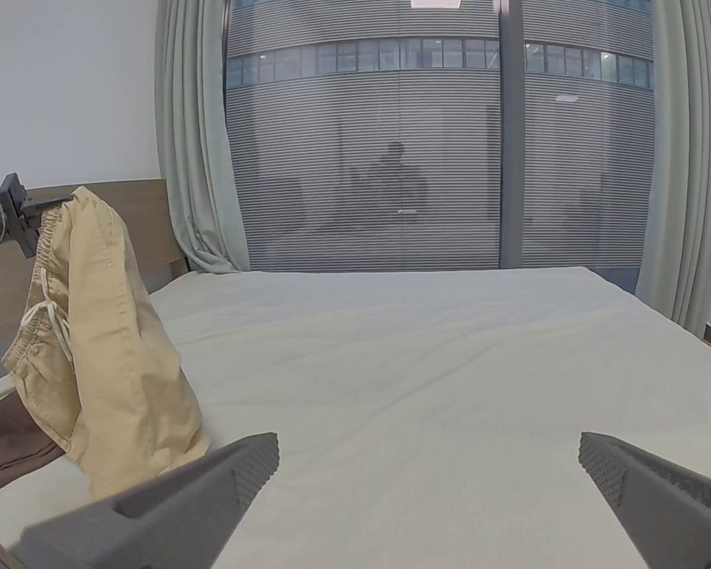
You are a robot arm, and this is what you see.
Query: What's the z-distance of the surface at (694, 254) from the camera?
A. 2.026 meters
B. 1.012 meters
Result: B
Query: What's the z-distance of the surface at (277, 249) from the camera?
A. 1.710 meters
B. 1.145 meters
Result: A
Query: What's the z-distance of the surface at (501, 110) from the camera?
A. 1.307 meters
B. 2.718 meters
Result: A
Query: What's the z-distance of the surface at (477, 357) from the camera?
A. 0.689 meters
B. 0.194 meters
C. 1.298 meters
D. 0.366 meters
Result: A
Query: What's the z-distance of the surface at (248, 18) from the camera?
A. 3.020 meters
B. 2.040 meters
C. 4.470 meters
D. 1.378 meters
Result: D
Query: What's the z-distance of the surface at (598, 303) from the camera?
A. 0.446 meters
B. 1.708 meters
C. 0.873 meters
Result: C
